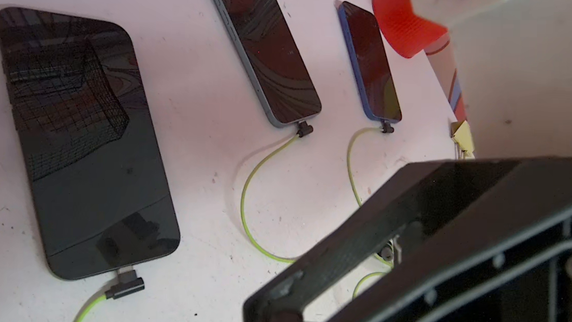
> wondering how long the black smartphone at column 103, row 207 is
Give it in cm. Round it. Spell it out.
fifteen centimetres
